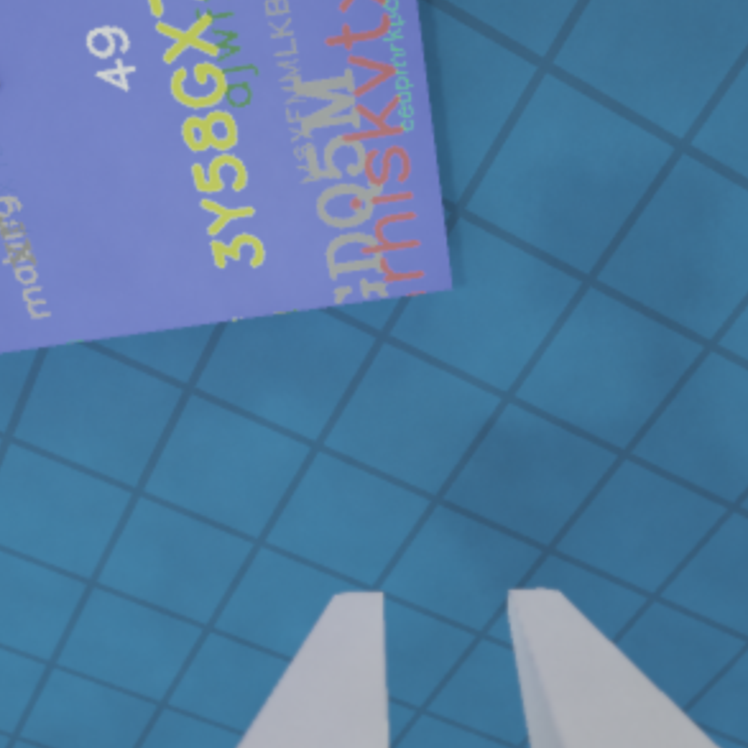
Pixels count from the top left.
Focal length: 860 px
**Question:** How far in front of the end effector tip, along its axis, is the book?
**Answer:** 11.3 centimetres

**Question:** How far in front of the end effector tip, along its axis, is the spot at pixel (524, 126)?
**Answer:** 13.4 centimetres

**Question:** For alignment with the book, is a left correction of the hand required?
**Answer:** Yes

**Question:** Need the left-right offset of the spot at pixel (524, 126) wrt the fingertips.
**Answer:** Right: 3.1 centimetres

**Question:** Tell me whether the hand should shift up or down, as the wrist camera sees it, to point at the book.
**Answer:** Up

